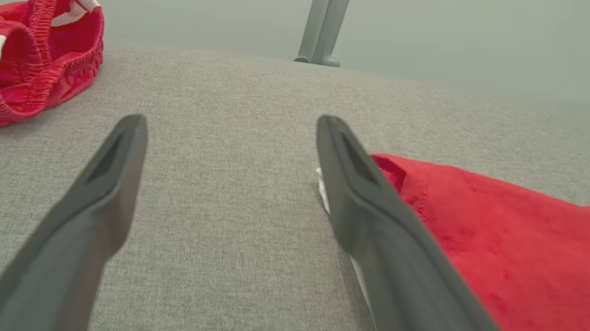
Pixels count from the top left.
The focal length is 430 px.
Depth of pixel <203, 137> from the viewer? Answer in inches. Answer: 12.3 in
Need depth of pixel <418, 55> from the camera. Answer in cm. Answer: 88.2 cm
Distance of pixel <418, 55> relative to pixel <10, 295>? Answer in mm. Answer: 906 mm
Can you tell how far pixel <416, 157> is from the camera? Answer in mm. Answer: 364 mm
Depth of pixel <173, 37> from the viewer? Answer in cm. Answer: 74.1 cm
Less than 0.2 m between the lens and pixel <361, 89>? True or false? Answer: false
